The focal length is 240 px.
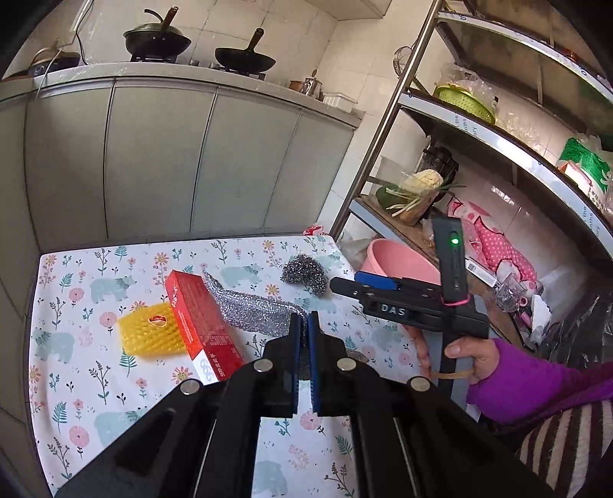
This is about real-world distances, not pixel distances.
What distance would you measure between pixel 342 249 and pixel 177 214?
709 mm

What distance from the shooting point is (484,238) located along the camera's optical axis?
2.146 ft

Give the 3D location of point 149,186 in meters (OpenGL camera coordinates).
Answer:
(-0.607, 0.289, -0.744)

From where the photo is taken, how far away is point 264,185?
1079 mm

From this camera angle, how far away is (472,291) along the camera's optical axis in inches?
19.53

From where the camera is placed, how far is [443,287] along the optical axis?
18.7 cm

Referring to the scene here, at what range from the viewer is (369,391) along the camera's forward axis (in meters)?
0.064

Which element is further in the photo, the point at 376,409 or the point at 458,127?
the point at 458,127

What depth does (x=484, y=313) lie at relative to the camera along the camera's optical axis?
0.538 ft

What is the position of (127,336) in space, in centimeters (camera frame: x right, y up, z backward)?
(-16.5, -7.1, -16.7)

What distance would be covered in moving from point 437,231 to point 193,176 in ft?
3.028

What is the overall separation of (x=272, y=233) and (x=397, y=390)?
129.7cm

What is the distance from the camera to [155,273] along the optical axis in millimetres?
262

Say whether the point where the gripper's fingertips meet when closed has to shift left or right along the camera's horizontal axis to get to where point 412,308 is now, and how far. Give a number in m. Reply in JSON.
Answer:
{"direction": "right", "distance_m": 0.094}

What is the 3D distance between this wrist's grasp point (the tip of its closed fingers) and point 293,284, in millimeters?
221

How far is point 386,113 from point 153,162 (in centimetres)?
82.7

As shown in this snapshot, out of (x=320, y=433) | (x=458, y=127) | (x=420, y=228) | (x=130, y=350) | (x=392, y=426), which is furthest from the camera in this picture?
(x=420, y=228)

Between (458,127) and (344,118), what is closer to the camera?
(458,127)

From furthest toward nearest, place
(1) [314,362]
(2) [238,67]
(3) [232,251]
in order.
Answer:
(2) [238,67]
(3) [232,251]
(1) [314,362]

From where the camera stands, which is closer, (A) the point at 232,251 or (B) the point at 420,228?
(A) the point at 232,251

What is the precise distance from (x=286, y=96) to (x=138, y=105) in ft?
1.929

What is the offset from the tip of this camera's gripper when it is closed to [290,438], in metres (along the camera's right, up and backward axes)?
(-0.013, -0.129, -0.044)

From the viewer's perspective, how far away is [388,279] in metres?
0.294

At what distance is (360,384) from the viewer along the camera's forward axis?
0.222ft

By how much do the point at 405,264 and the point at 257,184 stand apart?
781mm

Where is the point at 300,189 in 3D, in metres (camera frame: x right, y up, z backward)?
(-0.022, 0.380, -1.227)

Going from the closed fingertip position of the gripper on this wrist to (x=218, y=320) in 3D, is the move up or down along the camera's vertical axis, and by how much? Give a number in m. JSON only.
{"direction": "down", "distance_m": 0.026}
